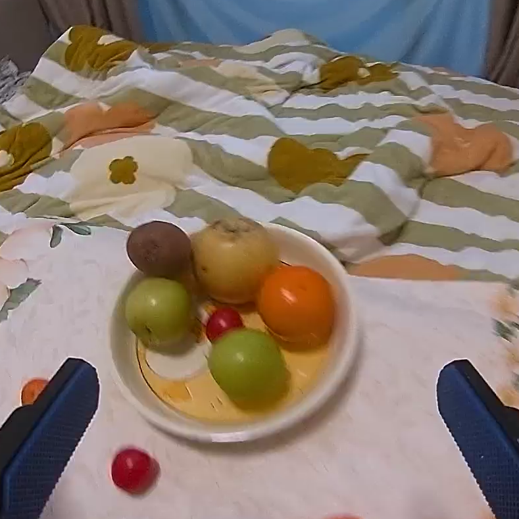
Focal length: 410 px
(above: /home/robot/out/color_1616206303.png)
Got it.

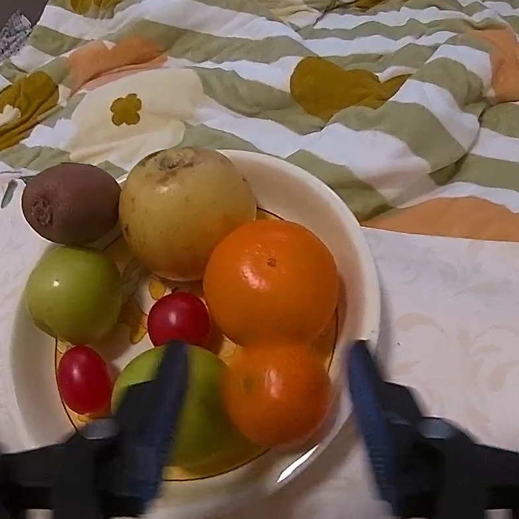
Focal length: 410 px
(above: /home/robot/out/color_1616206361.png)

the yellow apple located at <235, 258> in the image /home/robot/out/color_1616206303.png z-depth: 309 millimetres
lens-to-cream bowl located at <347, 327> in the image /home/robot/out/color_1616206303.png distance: 293 millimetres
